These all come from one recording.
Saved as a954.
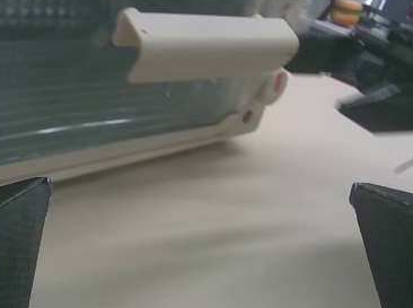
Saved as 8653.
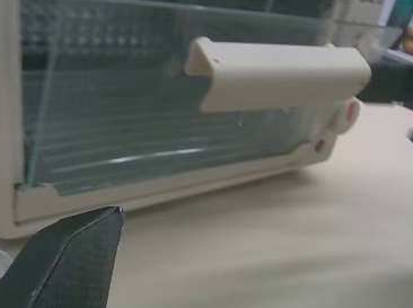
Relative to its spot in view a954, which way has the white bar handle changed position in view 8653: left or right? Right.
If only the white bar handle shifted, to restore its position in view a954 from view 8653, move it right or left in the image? Left.
